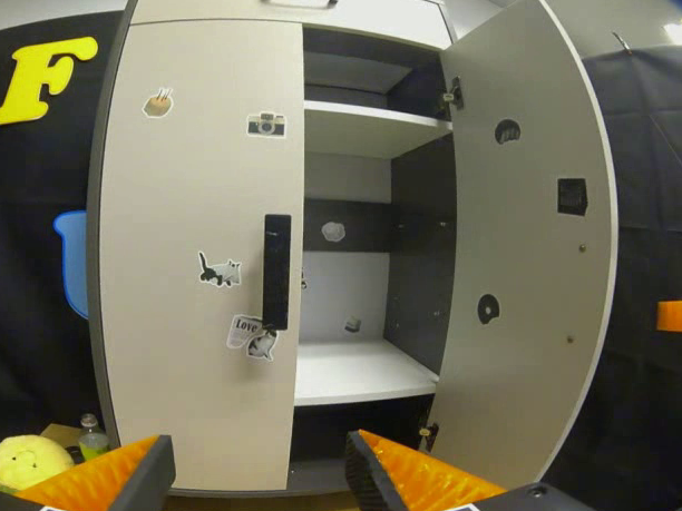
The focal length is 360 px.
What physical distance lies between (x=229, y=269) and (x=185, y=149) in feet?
0.57

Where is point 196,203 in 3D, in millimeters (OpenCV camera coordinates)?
(-166, -71, 386)

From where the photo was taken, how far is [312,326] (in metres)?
0.76

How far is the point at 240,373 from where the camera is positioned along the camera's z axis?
41.6cm

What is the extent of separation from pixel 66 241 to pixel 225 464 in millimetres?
650

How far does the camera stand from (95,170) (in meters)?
0.34

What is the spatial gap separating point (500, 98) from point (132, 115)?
46.2 cm

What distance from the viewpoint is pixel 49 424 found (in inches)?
24.37

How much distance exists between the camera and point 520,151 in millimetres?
367

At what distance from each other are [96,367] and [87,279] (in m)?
0.14

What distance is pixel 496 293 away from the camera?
42.1cm

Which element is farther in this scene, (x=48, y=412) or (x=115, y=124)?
(x=48, y=412)

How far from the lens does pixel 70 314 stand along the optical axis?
644mm

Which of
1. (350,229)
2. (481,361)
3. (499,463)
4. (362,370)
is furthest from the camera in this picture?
(350,229)

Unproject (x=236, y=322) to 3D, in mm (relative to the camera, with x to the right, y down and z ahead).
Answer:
(-124, 92, 409)

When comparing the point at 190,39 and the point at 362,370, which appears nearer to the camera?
the point at 190,39

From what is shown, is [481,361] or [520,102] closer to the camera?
[520,102]

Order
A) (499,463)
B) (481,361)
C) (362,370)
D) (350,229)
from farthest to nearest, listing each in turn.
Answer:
(350,229)
(362,370)
(481,361)
(499,463)

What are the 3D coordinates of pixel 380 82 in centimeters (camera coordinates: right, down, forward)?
(10.5, -41.5, 68.3)

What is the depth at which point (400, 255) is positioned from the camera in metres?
0.74

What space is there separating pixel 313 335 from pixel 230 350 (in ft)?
1.19

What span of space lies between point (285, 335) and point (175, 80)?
40.0 centimetres

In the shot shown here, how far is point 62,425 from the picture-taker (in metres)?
0.64
